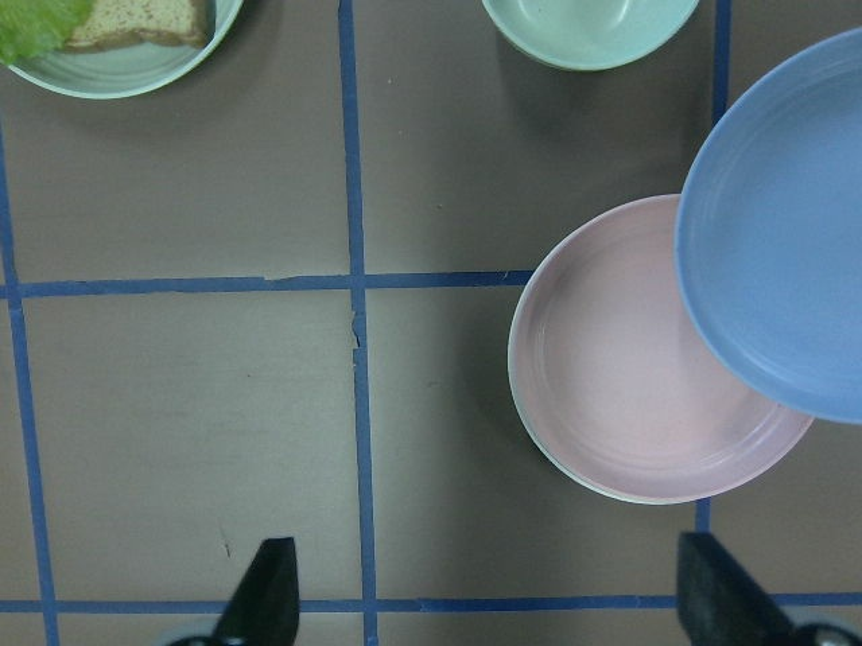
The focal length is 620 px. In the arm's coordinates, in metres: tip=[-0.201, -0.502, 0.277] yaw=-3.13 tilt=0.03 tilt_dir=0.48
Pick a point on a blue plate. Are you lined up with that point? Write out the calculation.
Blue plate: pixel (768, 242)
Going straight down, the gripper lands at: (461, 361)
Gap right in the picture: about 0.173 m
Gap up in the picture: about 0.079 m
Picture right, in the arm's axes = (cos(yaw), sin(yaw)) = (cos(-3.13), sin(-3.13)) = (-1.000, -0.012)
Picture up, in the arm's axes = (-sin(yaw), cos(yaw)) = (0.012, -1.000)
Move = gap right * picture right + gap up * picture up = 0.173 * (-1.000, -0.012) + 0.079 * (0.012, -1.000) = (-0.172, -0.081) m
Target = tip + move = (-0.201, -0.502) + (-0.172, -0.081) = (-0.373, -0.583) m
Length of the move = sqrt((-0.172)^2 + (-0.081)^2) = 0.190 m
Lined up (within 0.02 m)? 0.190 >= 0.02, so no
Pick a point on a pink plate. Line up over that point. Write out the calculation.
Pink plate: pixel (624, 397)
Going straight down, the gripper lands at: (461, 361)
Gap right in the picture: about 0.112 m
Gap up in the picture: about -0.026 m
Picture right, in the arm's axes = (cos(yaw), sin(yaw)) = (cos(-3.13), sin(-3.13)) = (-1.000, -0.012)
Picture up, in the arm's axes = (-sin(yaw), cos(yaw)) = (0.012, -1.000)
Move = gap right * picture right + gap up * picture up = 0.112 * (-1.000, -0.012) + (-0.026) * (0.012, -1.000) = (-0.112, 0.025) m
Target = tip + move = (-0.201, -0.502) + (-0.112, 0.025) = (-0.313, -0.477) m
Length of the move = sqrt((-0.112)^2 + 0.025^2) = 0.115 m
Already lined up (within 0.02 m)? 0.115 >= 0.02, so no
